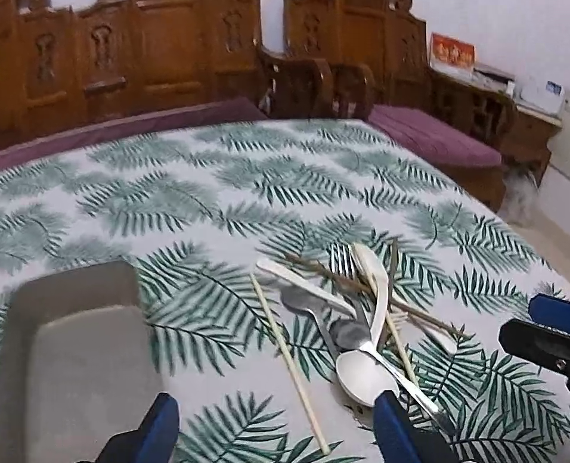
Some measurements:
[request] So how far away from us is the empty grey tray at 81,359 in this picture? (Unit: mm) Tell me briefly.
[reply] It's 263mm away.
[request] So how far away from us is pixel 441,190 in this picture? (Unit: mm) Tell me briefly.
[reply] It's 602mm away.
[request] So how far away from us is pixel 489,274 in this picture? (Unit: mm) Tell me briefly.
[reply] It's 413mm away.
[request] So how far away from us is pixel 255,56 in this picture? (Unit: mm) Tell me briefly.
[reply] It's 1337mm away.
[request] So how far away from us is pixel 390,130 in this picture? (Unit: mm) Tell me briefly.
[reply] It's 1134mm away.
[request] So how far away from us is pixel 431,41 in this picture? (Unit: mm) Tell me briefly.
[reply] It's 1557mm away.
